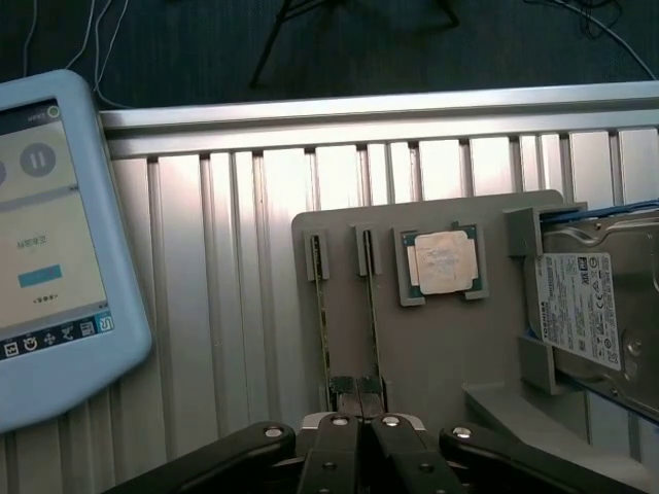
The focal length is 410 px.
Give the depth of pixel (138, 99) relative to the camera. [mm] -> 1140 mm
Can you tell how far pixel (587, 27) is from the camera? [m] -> 1.19 m
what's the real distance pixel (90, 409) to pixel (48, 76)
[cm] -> 24 cm
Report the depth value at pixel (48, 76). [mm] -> 273 mm
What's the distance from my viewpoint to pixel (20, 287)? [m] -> 0.27 m
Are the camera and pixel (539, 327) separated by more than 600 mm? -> no
